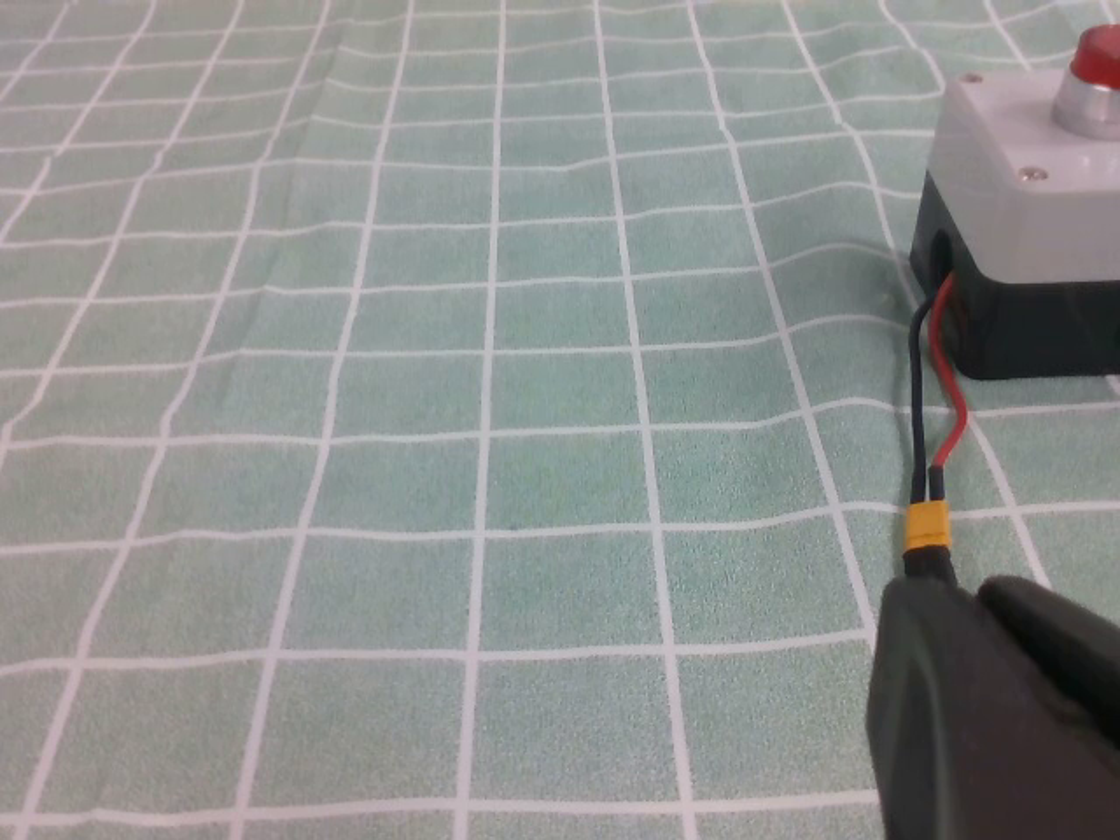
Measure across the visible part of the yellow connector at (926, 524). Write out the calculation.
Actual size: about 1.1 cm
Edges: (905, 527), (948, 523)
Apparent size = sqrt((948 - 905)^2 + (527 - 523)^2) = 43 px
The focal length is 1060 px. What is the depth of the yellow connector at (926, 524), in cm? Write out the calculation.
Depth = focal length * actual size / apparent size = 1060 * 1.1 / 43 = 27.1 cm
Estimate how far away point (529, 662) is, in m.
0.27
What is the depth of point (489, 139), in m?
0.49
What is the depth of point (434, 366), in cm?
37.0
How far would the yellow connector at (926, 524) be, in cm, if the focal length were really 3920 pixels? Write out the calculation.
Depth = focal length * actual size / apparent size = 3920 * 1.1 / 43 = 100.3 cm
